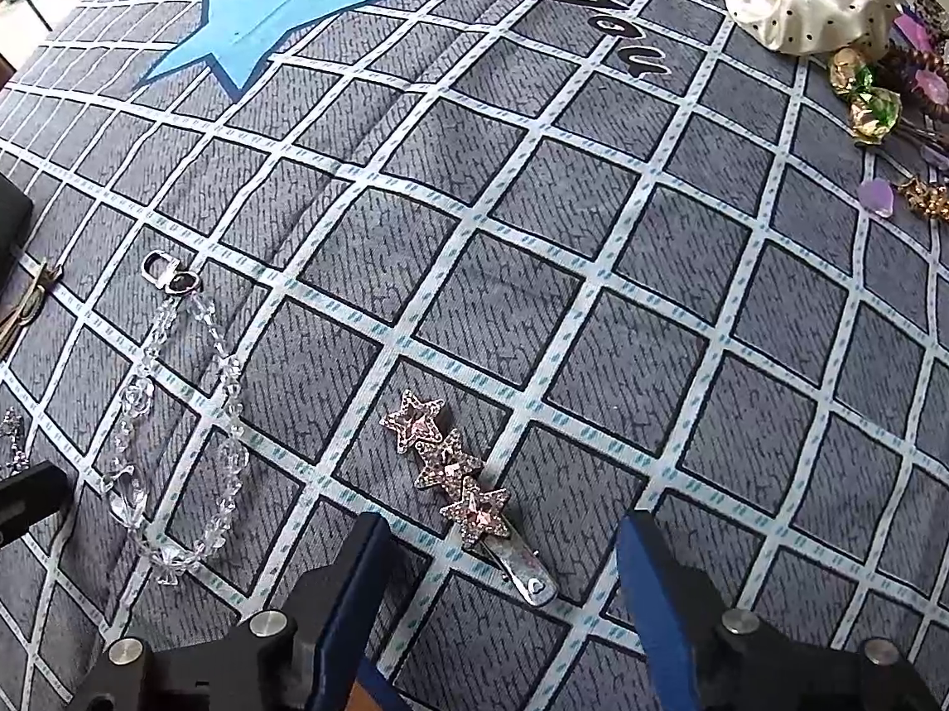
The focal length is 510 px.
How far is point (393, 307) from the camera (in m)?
0.138
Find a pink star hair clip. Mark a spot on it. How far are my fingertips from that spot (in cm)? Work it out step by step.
Where the fingertips would meet: at (505, 538), depth ≈ 12.9 cm
Pink star hair clip: at (475, 510), depth ≈ 11.8 cm
Forward = object depth - fingertip depth = 11.8 - 12.9 = -1.1 cm
Right of the fingertips ≈ -0.7 cm
Down from the fingertips ≈ -1.0 cm
Total distance = sqrt(forward^2 + right^2 + down^2) = sqrt((-1.1)^2 + (-0.7)^2 + (-1.0)^2) = 1.6 cm
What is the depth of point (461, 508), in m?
0.118
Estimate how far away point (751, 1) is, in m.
0.160
